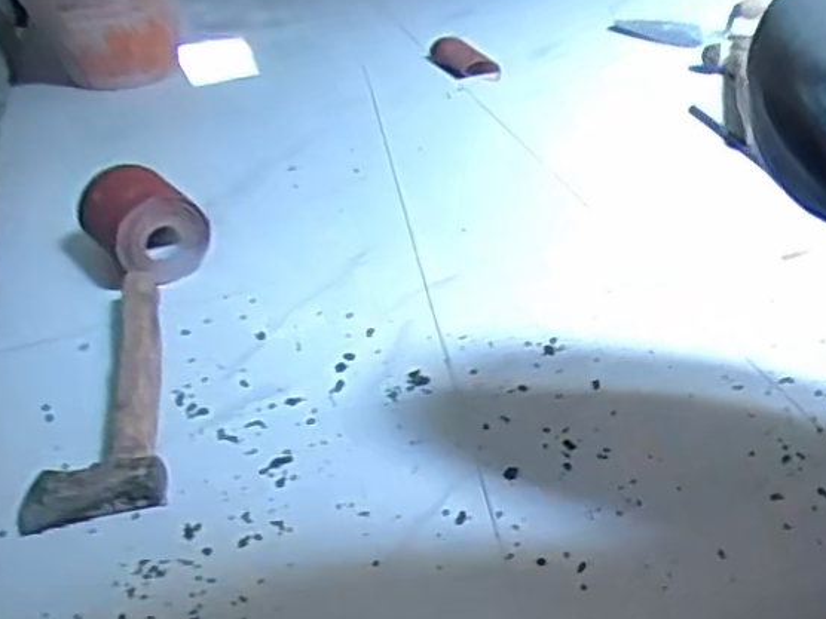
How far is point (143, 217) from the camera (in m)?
0.826
